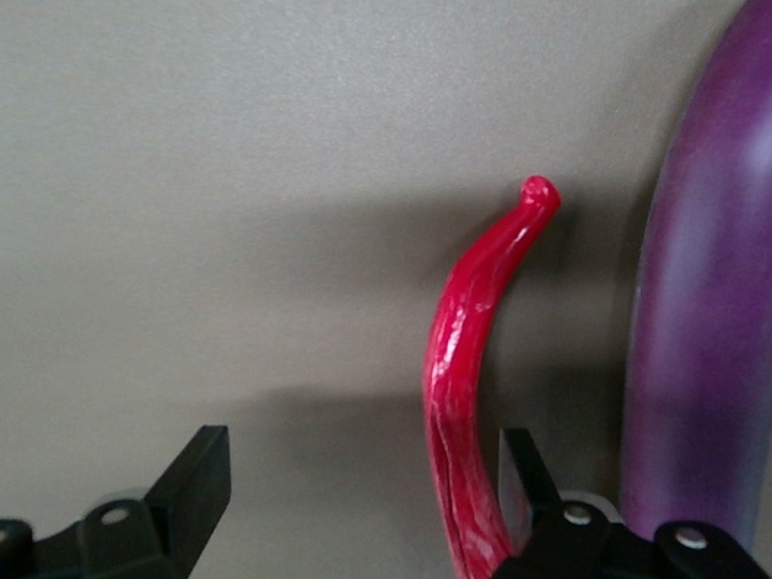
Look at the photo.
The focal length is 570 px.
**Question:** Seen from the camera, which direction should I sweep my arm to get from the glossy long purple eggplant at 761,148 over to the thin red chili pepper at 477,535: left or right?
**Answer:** left

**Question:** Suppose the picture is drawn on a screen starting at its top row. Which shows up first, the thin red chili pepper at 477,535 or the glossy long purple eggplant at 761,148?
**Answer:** the glossy long purple eggplant

